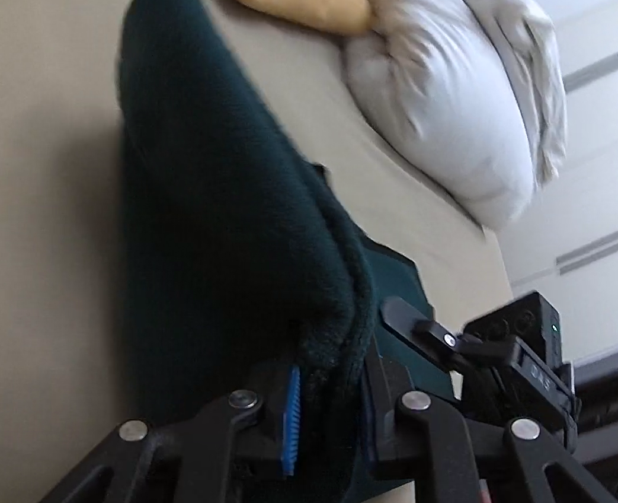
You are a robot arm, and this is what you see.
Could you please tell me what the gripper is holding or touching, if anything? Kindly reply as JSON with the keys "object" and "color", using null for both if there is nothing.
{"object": "fabric", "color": "dark green"}

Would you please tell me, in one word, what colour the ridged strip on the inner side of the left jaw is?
Blue

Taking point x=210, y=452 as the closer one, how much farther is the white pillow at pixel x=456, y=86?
Approximately 16.0 in.

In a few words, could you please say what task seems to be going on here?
Handling or folding a cloth item

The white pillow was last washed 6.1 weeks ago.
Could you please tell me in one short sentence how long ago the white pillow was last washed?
The white pillow was last washed 6.1 weeks ago.

